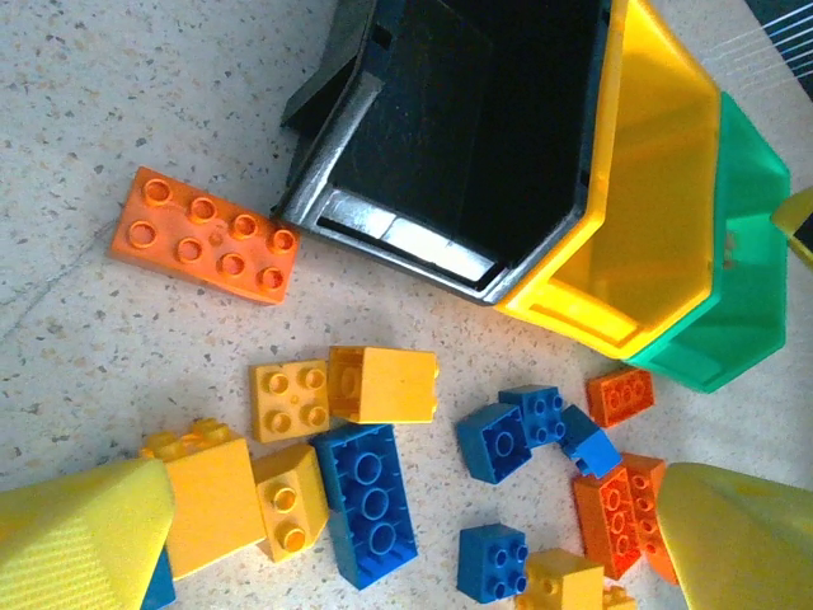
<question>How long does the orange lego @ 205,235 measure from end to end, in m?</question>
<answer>0.063 m</answer>
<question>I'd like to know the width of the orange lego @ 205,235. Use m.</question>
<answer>0.032 m</answer>
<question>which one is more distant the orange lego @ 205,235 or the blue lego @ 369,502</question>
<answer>the blue lego</answer>
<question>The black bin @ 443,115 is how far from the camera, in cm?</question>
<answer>27.6 cm</answer>
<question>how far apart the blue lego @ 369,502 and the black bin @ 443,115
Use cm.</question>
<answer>20.6 cm</answer>
